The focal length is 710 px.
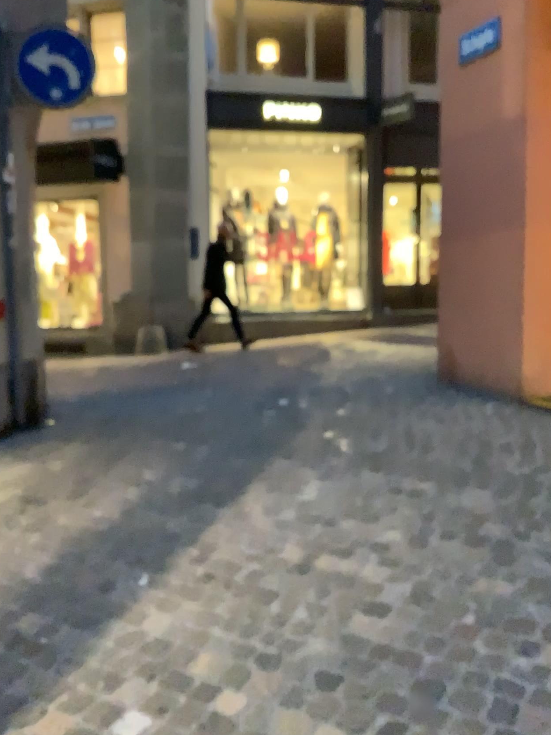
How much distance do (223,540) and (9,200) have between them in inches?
117

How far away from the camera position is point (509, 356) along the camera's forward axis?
4808 millimetres

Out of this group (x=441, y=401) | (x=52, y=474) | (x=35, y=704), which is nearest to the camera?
(x=35, y=704)

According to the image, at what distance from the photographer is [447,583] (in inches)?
97.3

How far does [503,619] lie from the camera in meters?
2.22

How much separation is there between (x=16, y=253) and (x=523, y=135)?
346 centimetres

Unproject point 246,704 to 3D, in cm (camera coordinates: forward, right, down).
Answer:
(194, -8, 91)

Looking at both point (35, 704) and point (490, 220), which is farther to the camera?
point (490, 220)

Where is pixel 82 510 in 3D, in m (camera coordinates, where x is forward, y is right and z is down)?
(3.39, -0.92, 0.68)

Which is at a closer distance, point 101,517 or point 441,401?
point 101,517

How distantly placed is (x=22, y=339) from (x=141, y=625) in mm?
2985

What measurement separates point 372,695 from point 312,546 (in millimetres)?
918

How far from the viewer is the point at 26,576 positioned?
279cm

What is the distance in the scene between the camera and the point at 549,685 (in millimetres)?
1912

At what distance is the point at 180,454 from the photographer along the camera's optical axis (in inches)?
161

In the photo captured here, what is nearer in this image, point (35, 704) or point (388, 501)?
point (35, 704)

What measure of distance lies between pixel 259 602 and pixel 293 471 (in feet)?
4.23

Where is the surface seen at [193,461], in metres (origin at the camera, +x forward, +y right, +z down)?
(3.97, -0.45, 0.52)

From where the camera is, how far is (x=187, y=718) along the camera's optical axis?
1912mm

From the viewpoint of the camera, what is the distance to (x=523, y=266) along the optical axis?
4.72 metres

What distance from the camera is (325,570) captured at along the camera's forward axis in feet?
8.65

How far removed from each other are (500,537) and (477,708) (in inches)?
40.4

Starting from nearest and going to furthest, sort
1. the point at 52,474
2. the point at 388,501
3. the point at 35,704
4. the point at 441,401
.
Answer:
1. the point at 35,704
2. the point at 388,501
3. the point at 52,474
4. the point at 441,401
